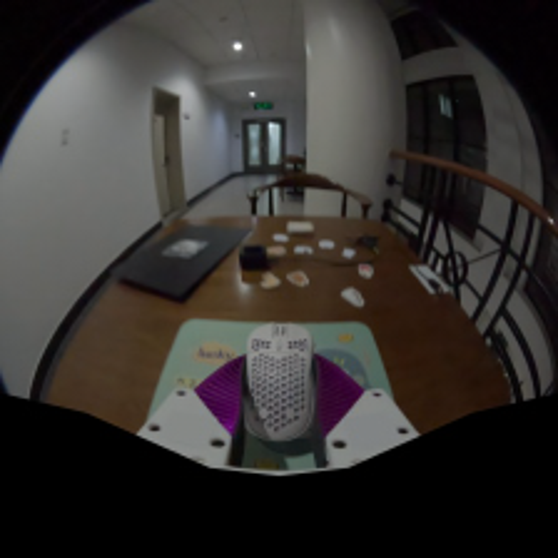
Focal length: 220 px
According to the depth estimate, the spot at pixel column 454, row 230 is 3.339m from the camera.
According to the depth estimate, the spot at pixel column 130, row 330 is 0.269m from the camera.
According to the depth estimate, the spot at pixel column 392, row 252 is 0.491m from the camera.
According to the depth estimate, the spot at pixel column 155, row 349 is 0.246m from the camera.
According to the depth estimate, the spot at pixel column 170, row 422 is 0.068m from the camera.
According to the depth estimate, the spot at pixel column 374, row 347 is 0.255m from the camera.
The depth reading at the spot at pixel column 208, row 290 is 0.360m.
